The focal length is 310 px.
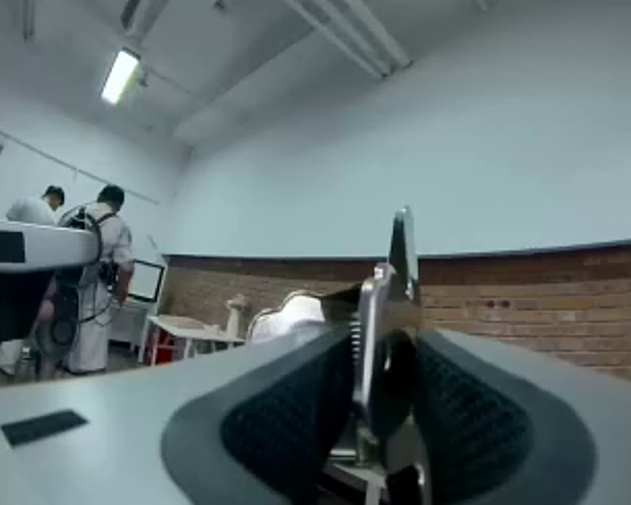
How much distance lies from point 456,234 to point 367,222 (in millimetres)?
559

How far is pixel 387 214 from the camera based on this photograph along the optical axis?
1.690 metres

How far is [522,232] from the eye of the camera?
3.719ft

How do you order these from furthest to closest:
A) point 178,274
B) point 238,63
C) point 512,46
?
point 178,274 > point 238,63 > point 512,46

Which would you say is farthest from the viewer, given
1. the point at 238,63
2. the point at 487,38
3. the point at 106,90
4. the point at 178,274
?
the point at 178,274

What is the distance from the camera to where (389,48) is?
1.690m

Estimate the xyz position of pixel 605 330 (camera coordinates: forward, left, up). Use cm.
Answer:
(92.4, -109.3, -37.7)

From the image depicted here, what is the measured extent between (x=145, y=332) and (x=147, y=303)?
0.348 metres

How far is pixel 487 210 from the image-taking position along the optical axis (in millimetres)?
1267

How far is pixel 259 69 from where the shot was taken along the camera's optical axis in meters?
2.549

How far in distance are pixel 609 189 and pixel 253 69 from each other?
2.819 metres

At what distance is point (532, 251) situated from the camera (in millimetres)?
1111

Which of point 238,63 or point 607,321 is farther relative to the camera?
point 238,63

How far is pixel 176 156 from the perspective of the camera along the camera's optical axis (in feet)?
14.864

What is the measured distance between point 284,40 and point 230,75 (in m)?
0.871

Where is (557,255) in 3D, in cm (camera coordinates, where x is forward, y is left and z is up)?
(110.9, -102.3, -6.2)

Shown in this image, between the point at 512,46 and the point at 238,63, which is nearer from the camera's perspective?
the point at 512,46

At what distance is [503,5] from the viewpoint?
1299mm

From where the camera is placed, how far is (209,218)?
3.408 m

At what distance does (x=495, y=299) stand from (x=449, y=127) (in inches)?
36.60

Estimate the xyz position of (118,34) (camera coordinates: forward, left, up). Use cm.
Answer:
(243.4, 204.3, 195.8)

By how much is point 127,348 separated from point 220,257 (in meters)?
2.225

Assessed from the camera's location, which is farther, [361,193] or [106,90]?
[106,90]
